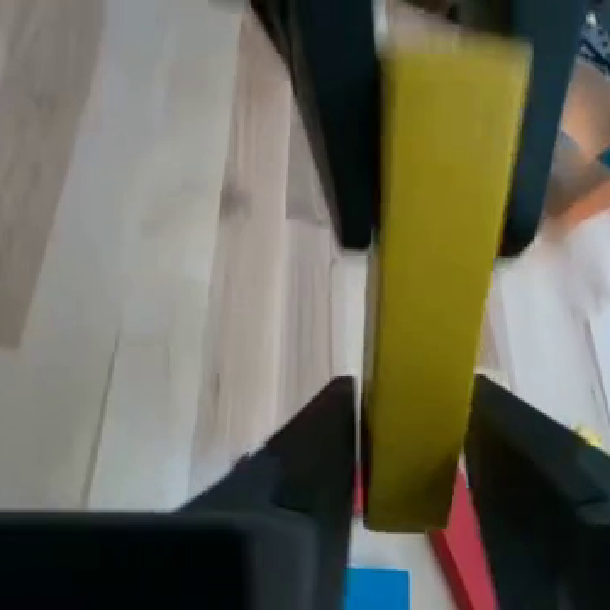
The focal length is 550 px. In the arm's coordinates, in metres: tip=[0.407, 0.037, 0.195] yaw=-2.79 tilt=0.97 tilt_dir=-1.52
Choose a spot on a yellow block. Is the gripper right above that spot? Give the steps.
Yellow block: pixel (432, 256)
Going straight down, the gripper lands at: (209, 541)
Error right in the image ≈ -0.020 m (as if seen from straight overhead; perspective puts the point's pixel right of the landing spot)
Error up in the image ≈ 0.000 m
Image right, in the arm's axes = (cos(yaw), sin(yaw)) = (cos(-2.79), sin(-2.79)) = (-0.939, -0.344)
Image up, in the arm's axes = (-sin(yaw), cos(yaw)) = (0.344, -0.939)
Move = error right * image right + error up * image up = -0.020 * (-0.939, -0.344) + 0.000 * (0.344, -0.939) = (0.019, 0.007) m
New position = tip + move = (0.407, 0.037) + (0.019, 0.007) = (0.426, 0.044) m
Length of the move = sqrt(0.019^2 + 0.007^2) = 0.02025 m
Lined up (within 0.02 m)? 0.02025 >= 0.02, so no
